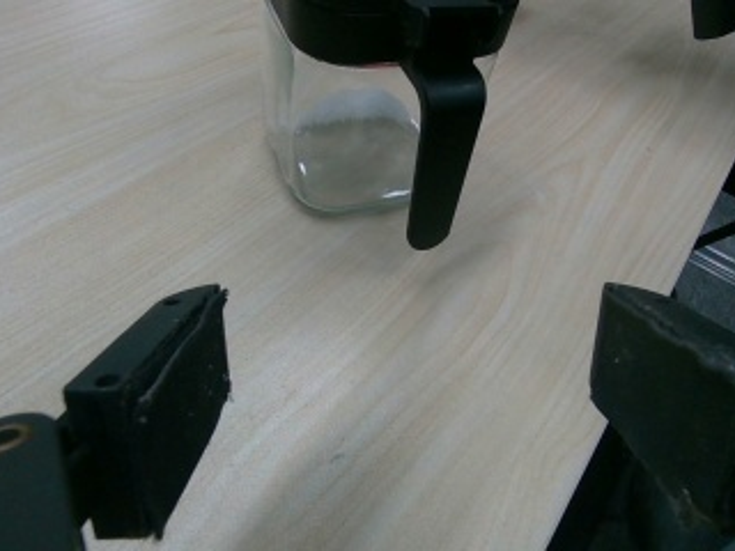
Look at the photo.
Could you check if the surface at x=86, y=148 is closer to the camera than 13 centimetres? Yes or no?
no
Give me the depth of the surface at x=497, y=152. A rough figure will do. Spell it out.
twenty-four centimetres
How far is the surface at x=86, y=148 from the surface at x=589, y=58? A rough figure will do. Spell it out.
twenty-nine centimetres
How far is the surface at x=497, y=152 away from the surface at x=343, y=368? A rough figure will do. Spell it out.
fourteen centimetres
